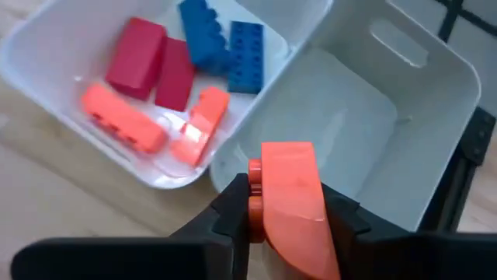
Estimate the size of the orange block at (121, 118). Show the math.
Physical size: about 7.0 cm
Endpoints: (85, 93), (161, 147)
Apparent size = sqrt((161 - 85)^2 + (147 - 93)^2) = 93 px
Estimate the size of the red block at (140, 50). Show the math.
Physical size: about 6.4 cm
Endpoints: (126, 94), (150, 22)
Apparent size = sqrt((150 - 126)^2 + (94 - 22)^2) = 76 px
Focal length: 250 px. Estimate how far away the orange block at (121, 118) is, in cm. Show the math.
Depth = focal length * physical size / apparent size = 250 * 7.0 / 93 = 18.8 cm
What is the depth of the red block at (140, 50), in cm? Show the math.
Depth = focal length * physical size / apparent size = 250 * 6.4 / 76 = 21.1 cm
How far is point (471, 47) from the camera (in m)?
1.390
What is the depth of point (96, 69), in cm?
21.8
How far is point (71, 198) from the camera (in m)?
0.208
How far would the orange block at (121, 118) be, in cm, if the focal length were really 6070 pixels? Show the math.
Depth = focal length * physical size / apparent size = 6070 * 7.0 / 93 = 456.9 cm
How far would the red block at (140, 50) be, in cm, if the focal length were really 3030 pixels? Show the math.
Depth = focal length * physical size / apparent size = 3030 * 6.4 / 76 = 255.2 cm
